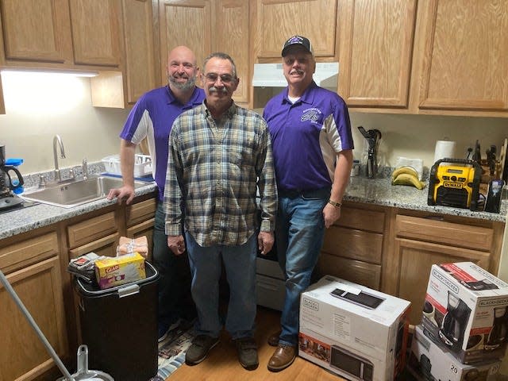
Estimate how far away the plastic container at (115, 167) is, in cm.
268.2
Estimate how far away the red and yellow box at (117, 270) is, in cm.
185.4
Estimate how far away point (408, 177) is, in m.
2.55
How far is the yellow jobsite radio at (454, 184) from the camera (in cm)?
208.4
